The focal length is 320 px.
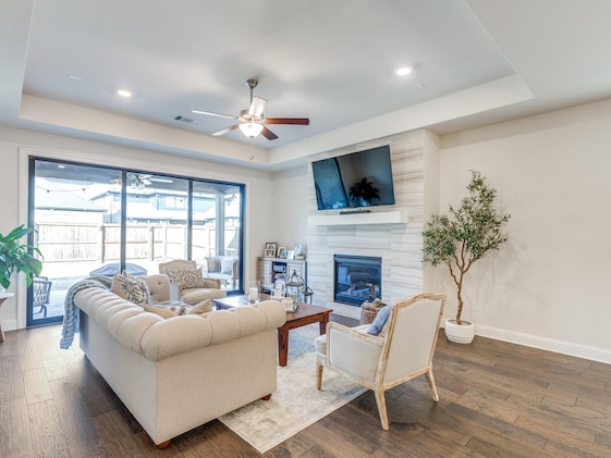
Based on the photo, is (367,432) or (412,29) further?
(412,29)

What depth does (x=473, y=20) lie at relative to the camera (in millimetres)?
2603

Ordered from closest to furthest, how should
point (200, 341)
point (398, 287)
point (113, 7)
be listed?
point (200, 341) < point (113, 7) < point (398, 287)

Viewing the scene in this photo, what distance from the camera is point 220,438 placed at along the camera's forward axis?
2139 millimetres

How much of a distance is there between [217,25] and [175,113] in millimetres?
2311

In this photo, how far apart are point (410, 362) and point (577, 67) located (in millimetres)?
2979

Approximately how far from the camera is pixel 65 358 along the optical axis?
3411 millimetres

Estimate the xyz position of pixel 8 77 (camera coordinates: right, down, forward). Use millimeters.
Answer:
(-2793, -1421, 2956)

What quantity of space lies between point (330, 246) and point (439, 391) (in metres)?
3.17

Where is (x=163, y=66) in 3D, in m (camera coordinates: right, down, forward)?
(-1.48, -1.69, 3.31)

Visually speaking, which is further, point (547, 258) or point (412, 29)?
point (547, 258)

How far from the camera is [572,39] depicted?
8.11 ft

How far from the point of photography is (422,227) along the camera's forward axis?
4540 millimetres

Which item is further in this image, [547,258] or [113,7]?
[547,258]

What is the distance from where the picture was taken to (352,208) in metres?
5.35

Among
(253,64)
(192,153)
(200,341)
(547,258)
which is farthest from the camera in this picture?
(192,153)

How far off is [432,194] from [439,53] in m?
2.08

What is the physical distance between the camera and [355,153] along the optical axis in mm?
5094

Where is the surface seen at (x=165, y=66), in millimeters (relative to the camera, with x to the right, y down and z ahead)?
(-1466, -1691, 3313)

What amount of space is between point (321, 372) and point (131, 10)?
10.9 ft

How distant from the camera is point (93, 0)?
2.34 metres

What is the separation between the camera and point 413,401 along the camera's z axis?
2.67 m

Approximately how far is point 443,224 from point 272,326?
2979 millimetres
